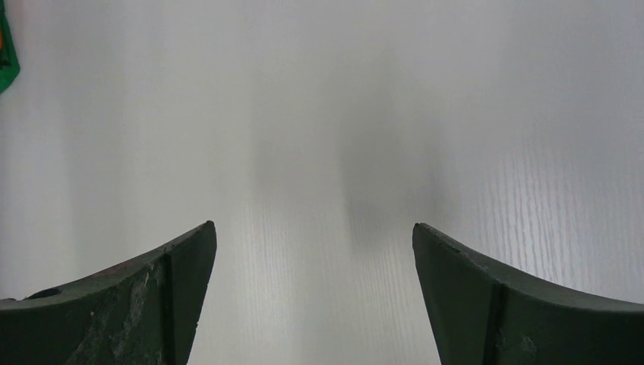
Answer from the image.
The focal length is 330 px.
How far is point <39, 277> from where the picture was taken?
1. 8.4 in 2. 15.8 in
2.
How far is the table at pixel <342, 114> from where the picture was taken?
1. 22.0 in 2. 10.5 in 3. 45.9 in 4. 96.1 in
2.
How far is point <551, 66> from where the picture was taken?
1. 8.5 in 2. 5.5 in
1.
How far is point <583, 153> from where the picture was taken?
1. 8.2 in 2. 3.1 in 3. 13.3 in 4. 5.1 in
1.
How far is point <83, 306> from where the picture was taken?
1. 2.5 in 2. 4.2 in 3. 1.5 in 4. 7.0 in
1.
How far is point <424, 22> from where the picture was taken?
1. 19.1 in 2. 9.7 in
2.
